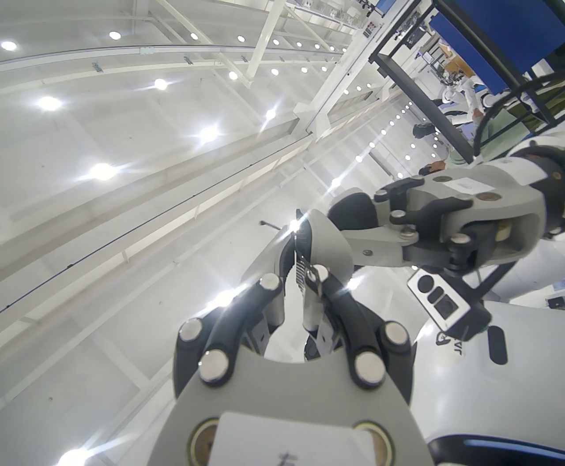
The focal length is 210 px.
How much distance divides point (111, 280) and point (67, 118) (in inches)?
101.26

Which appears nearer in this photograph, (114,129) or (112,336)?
(112,336)

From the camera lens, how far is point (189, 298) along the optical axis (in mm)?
3025

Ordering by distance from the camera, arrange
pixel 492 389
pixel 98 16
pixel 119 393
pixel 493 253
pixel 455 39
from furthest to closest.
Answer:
pixel 98 16 > pixel 119 393 > pixel 455 39 > pixel 492 389 > pixel 493 253

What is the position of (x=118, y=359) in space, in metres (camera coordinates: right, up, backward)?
(-2.156, -1.742, -2.458)

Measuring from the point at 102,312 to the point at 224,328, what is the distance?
3729mm

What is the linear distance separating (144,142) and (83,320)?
2712mm

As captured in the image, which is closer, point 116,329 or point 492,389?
point 492,389

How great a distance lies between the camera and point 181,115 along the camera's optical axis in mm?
3662

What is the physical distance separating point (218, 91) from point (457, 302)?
16.539 feet

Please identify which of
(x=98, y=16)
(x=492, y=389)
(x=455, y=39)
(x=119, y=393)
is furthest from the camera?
(x=98, y=16)

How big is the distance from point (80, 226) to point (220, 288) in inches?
90.26

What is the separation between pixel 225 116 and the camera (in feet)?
13.29

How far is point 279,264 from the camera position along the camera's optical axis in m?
0.10

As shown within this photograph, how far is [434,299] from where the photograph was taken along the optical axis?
0.19m

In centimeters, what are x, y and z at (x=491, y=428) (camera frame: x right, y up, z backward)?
(26.7, -27.2, -23.9)

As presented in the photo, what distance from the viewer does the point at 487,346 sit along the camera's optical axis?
0.30 m

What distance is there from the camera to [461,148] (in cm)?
103.1

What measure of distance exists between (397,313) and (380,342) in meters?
4.77

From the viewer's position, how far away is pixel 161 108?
3550 millimetres

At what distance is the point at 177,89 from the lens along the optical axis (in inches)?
148.49

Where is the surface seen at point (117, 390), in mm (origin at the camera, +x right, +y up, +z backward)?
(-2103, -2063, -2329)
